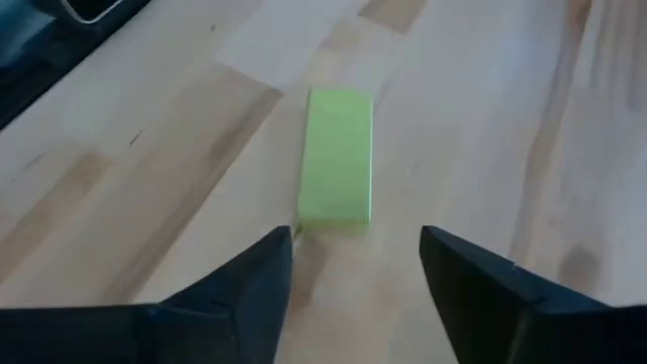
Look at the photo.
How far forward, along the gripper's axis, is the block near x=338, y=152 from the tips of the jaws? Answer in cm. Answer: 4.5 centimetres
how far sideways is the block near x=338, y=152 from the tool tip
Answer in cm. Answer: 0.7 centimetres left
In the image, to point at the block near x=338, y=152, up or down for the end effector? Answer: up
